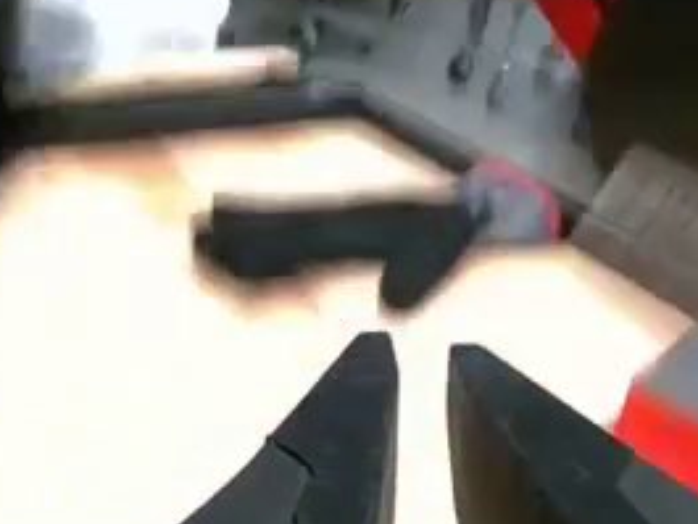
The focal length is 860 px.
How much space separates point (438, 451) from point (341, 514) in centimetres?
29.3

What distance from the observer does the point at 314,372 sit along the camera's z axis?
1.264 ft

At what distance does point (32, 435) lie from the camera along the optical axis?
0.33 metres

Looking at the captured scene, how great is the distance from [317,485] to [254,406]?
0.969ft

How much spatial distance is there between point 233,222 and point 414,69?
3218 mm

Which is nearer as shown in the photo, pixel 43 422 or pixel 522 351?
pixel 43 422

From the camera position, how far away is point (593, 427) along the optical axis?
0.08 metres

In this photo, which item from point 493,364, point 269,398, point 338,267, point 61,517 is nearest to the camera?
point 493,364

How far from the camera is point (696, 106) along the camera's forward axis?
101 millimetres

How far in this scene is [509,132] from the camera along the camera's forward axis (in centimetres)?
304.9

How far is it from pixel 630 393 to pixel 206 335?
0.19 meters

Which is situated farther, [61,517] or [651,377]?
[651,377]

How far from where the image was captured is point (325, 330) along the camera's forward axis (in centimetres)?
41.7

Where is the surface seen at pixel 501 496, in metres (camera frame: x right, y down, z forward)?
(0.014, 0.022, 0.082)

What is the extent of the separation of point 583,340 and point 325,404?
373mm

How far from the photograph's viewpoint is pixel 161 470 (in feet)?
1.05

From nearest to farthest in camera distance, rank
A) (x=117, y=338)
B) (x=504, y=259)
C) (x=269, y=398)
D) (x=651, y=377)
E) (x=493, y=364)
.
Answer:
(x=493, y=364)
(x=651, y=377)
(x=269, y=398)
(x=117, y=338)
(x=504, y=259)

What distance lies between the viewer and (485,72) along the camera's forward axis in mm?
3499

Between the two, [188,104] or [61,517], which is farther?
[188,104]

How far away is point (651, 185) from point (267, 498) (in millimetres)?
69

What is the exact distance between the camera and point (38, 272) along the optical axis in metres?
0.43

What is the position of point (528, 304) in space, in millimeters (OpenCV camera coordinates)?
(96, 22, 461)

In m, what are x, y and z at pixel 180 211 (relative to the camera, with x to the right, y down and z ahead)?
(-0.101, -0.030, 0.512)
